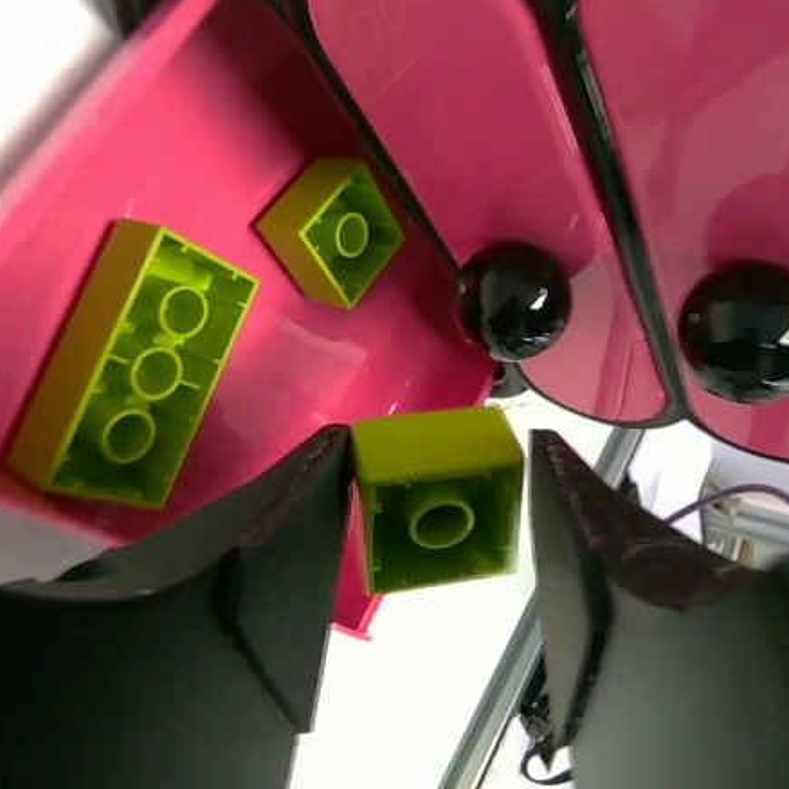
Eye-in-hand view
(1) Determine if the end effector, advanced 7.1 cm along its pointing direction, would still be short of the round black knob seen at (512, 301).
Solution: No.
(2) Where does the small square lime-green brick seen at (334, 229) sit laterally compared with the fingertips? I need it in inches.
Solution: Left 1.3 in.
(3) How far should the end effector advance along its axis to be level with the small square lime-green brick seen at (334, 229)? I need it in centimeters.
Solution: 7.8 cm.
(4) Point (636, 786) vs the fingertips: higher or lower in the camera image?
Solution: Lower.
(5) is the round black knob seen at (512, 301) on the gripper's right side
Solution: Yes.
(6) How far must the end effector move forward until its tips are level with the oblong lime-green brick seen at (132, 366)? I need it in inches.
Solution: 0.8 in.
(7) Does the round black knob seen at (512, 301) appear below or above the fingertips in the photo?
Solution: Above.
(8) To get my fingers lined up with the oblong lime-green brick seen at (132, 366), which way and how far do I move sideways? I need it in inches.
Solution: Left 2.8 in.
